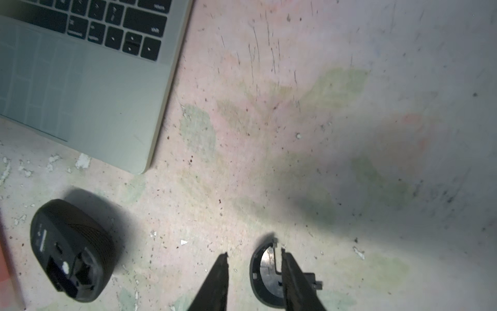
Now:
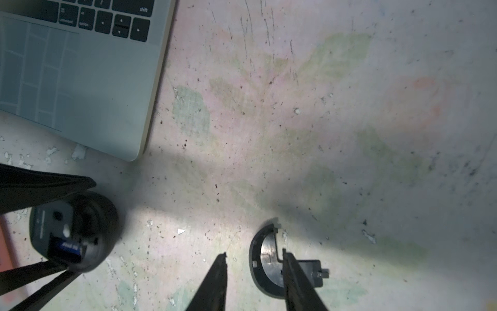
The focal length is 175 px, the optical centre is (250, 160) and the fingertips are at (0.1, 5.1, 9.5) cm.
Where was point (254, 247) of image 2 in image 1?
[254, 260]
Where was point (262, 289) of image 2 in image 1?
[260, 299]
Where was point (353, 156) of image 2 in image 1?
[348, 180]
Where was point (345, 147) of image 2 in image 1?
[341, 171]
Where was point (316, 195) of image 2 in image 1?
[313, 213]
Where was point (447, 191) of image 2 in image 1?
[428, 215]
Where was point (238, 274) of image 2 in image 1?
[238, 284]
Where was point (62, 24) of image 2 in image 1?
[70, 36]
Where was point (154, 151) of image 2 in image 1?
[160, 165]
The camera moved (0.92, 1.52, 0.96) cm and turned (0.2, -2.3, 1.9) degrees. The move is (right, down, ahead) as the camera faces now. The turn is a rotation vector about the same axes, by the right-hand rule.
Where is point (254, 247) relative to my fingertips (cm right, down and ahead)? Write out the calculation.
Same point in image 1: (254, 260)
Lens distortion: small, but non-square pixels can throw off triangulation
Depth: about 13.8 cm
Right of the camera: about 0.3 cm
Down from the camera: about 6.4 cm
Offset = (right, down, depth) - fingertips = (0.3, 6.4, 13.8) - (0.1, 5.1, 9.5) = (0.2, 1.3, 4.3) cm
Between the fingers? no
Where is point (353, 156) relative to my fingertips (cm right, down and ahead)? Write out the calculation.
Same point in image 1: (348, 180)
Lens distortion: small, but non-square pixels can throw off triangulation
Depth: about 12.5 cm
Right of the camera = (x - centre x) * depth / focal length = (353 - 250) * 12.5 / 175 = 7.4 cm
Down from the camera = (y - centre y) * depth / focal length = (156 - 160) * 12.5 / 175 = -0.3 cm
Offset = (right, down, depth) - fingertips = (7.4, -0.3, 12.5) - (0.1, 5.1, 9.5) = (7.3, -5.4, 3.0) cm
Between the fingers? no
